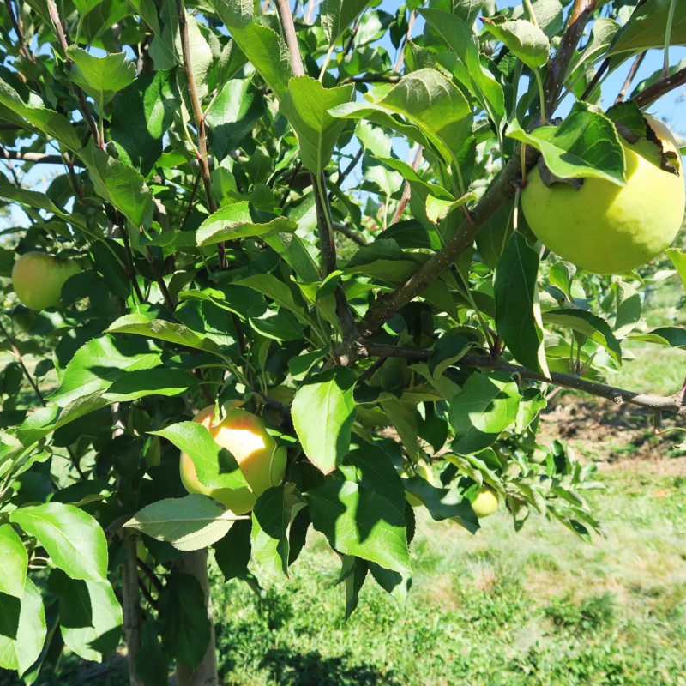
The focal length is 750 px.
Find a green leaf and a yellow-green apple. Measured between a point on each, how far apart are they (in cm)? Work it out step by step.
Green leaf: pixel (419, 110), depth ≈ 39.8 cm
Yellow-green apple: pixel (612, 209), depth ≈ 38.0 cm
Difference in the image plane ≈ 11.0 cm
Depth difference = 39.8 - 38.0 = 1.8 cm
Straight-line distance = sqrt(difference in the image plane^2 + depth difference^2) = sqrt(11.0^2 + 1.8^2) = 11.1 cm
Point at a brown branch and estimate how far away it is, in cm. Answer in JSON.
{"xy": [604, 388], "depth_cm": 51.6}
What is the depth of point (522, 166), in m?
0.410
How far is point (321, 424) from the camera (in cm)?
50.7
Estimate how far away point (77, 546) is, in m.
0.551
